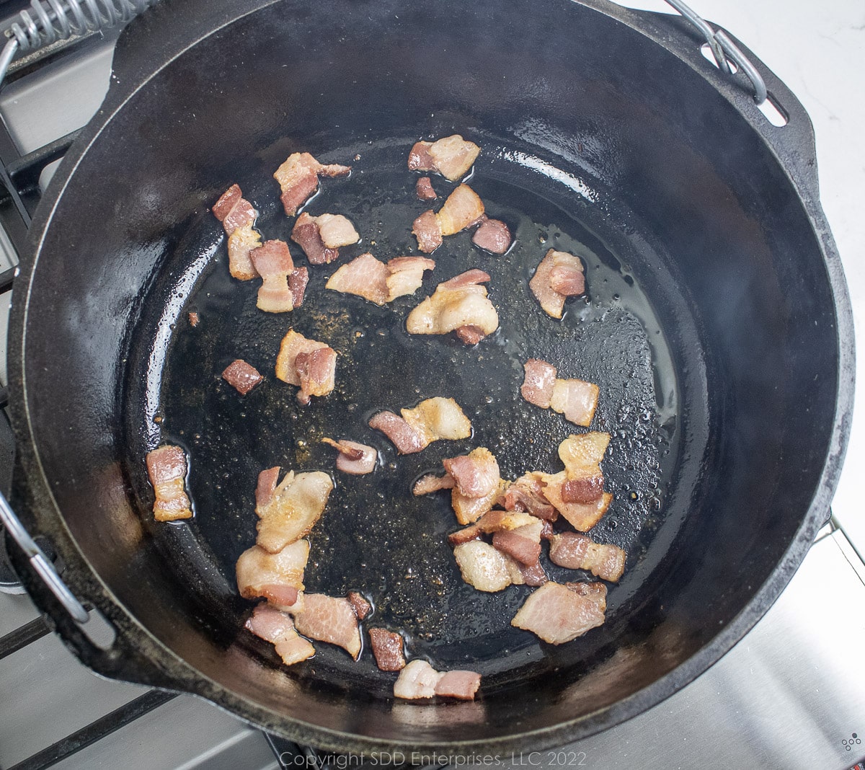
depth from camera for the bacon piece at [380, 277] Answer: The depth is 42cm.
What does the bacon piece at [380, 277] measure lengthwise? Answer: My estimate is 5cm.
